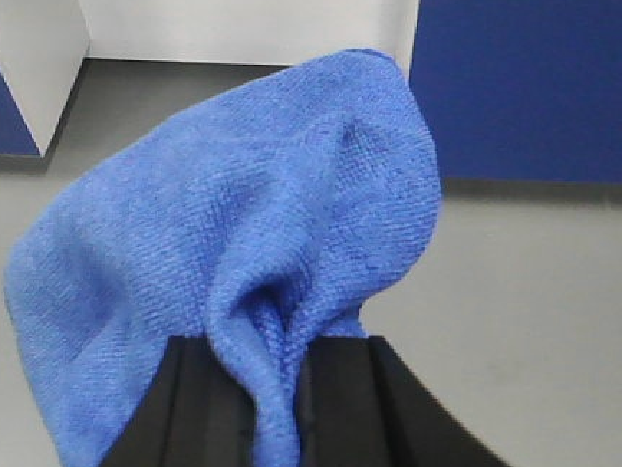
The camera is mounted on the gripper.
Please tell me the depth of point (x=581, y=361) as seen from the camera. I need it in metres. No need to be exact. Tell me briefly. -> Looks like 1.2 m.
Guess how far point (x=52, y=42) is from the lens. I need it in metres. No need to be exact. Tell me briefly. -> 1.3 m from the camera.
Tell me the distance from the viewpoint to point (x=479, y=262). I need it in metres. No need to be exact. Tell me briefly. -> Maybe 1.3 m.
Range to point (x=535, y=194) in metres? No need to be exact. Tell me briefly. -> The camera is 1.4 m from point (x=535, y=194).
Point (x=338, y=339) is how far from the camera in metres? No need to be exact. Tell me briefly. -> 0.1 m, roughly.
The blue cloth at (x=236, y=216) and point (x=502, y=217): which one is nearer to the camera? Tell me briefly. -> The blue cloth at (x=236, y=216), it seems.
How far would I have to move to get from point (x=479, y=262) to the blue cloth at (x=236, y=216) in a straight line in metres? No need to be exact. Tell me briefly. -> 1.2 m
